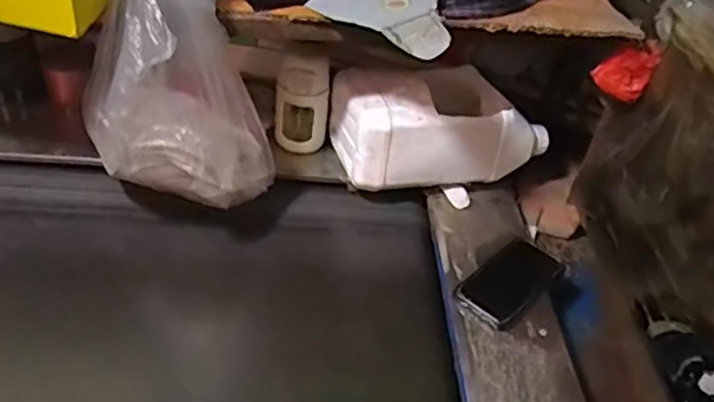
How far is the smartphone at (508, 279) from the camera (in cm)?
81.2
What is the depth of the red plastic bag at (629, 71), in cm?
80.1
